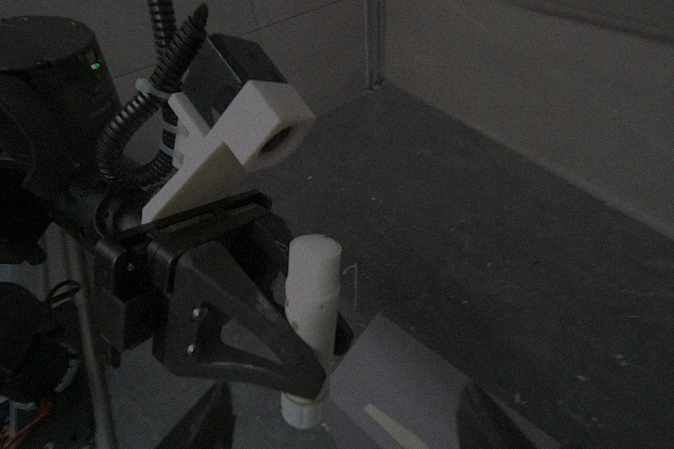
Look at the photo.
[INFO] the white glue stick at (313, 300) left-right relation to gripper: Left.
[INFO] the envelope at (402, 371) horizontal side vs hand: Right.
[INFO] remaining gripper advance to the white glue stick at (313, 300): 50 mm.
